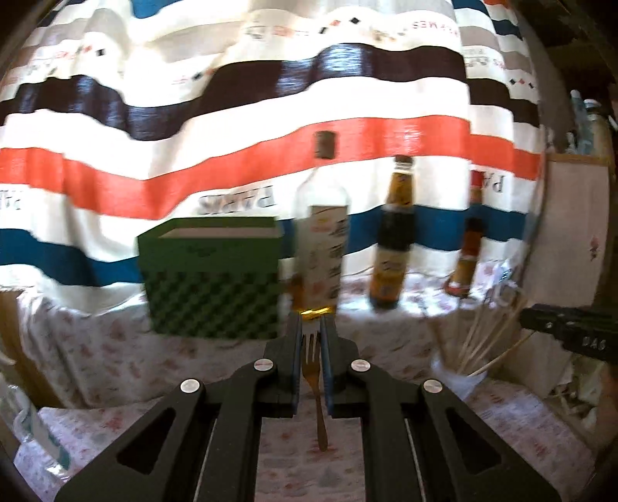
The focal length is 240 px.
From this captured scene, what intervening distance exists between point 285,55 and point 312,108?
0.333ft

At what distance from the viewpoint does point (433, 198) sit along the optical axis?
1.012ft

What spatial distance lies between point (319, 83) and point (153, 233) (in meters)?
0.30

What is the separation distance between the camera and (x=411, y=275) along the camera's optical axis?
462mm

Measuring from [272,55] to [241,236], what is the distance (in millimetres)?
257

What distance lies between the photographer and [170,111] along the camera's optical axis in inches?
10.73

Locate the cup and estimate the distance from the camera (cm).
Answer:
(455, 376), 26.2 cm

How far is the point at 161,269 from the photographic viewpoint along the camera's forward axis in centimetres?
23.3

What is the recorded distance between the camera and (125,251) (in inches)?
10.93

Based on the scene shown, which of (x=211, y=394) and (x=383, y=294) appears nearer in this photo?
(x=211, y=394)

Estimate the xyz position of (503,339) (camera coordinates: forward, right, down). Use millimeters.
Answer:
(277, 324, 134)

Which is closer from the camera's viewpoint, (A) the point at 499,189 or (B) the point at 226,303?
(B) the point at 226,303

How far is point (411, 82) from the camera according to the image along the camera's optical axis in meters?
0.27

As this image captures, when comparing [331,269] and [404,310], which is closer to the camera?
[331,269]

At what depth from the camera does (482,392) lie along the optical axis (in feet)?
1.05

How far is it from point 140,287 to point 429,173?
1.616ft

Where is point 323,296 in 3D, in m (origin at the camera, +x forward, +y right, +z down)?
(0.321, 0.022, 0.053)

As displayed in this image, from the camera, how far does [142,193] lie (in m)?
0.28
